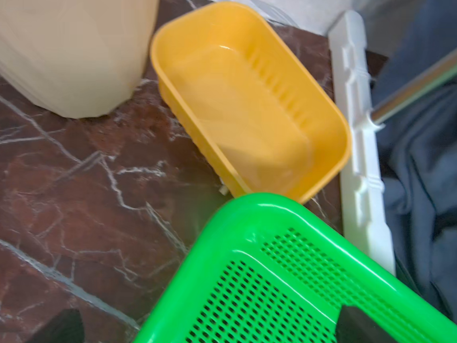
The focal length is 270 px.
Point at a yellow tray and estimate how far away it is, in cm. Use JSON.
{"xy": [264, 124], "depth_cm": 37.1}
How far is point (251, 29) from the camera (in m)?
0.361
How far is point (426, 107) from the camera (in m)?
0.335
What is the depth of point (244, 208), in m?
0.228
